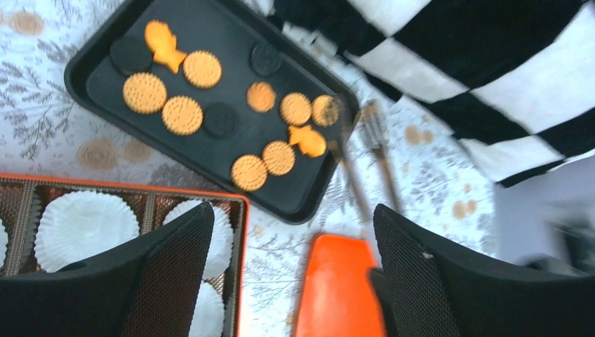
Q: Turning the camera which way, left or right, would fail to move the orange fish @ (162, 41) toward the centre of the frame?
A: Right.
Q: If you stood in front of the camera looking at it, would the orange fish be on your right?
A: Yes.
